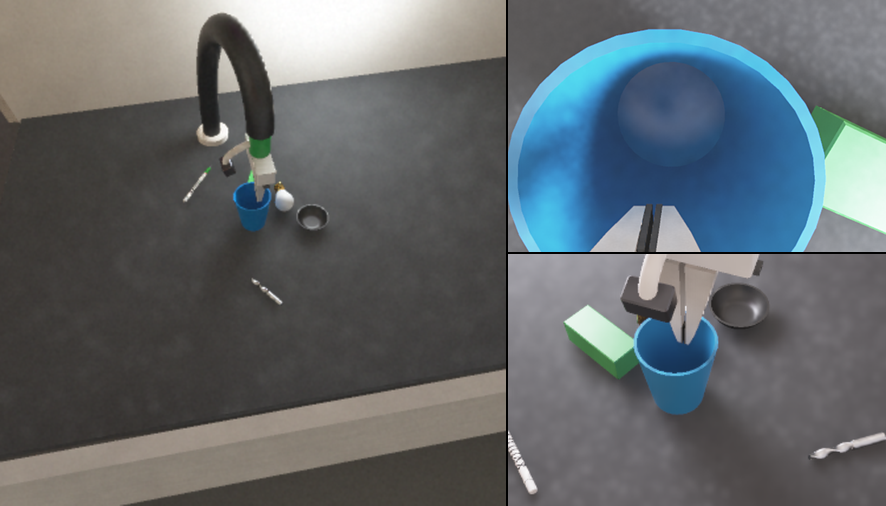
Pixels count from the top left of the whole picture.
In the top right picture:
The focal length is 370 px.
What advance is still needed to bring the fingertips level with the cup (inches)?
=> 3 inches.
How far must you still advance to be level with the block (inches)?
=> 2 inches.
Tell me whether the block sits left of the fingers. Yes or no?
=> No.
